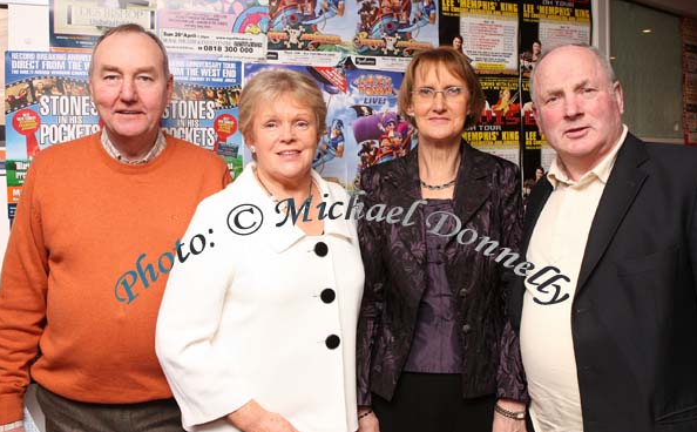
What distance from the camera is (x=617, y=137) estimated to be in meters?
1.50

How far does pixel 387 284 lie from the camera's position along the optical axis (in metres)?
1.68

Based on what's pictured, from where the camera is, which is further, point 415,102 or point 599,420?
point 415,102

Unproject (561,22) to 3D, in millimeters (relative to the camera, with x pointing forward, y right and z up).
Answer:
(2392, 870, 789)

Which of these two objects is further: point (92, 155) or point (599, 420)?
point (92, 155)

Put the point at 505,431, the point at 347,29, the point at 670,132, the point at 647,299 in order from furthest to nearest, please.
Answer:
the point at 670,132 > the point at 347,29 > the point at 505,431 > the point at 647,299

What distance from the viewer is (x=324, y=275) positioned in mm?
1443

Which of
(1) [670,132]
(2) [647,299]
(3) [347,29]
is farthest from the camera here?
(1) [670,132]

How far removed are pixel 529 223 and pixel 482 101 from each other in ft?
1.35

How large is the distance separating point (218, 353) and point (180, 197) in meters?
0.46

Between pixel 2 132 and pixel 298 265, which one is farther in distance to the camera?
pixel 2 132

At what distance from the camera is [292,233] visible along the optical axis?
4.68 feet

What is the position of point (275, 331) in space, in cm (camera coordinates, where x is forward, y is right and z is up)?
(139, -17, -27)

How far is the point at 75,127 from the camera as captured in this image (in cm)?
181

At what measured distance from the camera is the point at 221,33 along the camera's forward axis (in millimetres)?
1905

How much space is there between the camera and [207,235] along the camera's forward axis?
4.60 ft

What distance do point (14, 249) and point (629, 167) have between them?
161cm

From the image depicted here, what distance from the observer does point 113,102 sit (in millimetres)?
1545

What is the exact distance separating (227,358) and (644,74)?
237 centimetres

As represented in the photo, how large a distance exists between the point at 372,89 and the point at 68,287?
1.17m

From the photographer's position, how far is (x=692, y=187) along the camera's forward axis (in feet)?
4.33

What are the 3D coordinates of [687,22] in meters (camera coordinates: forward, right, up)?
(2.87, 1.66, 0.95)

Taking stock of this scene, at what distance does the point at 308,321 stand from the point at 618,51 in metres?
2.02
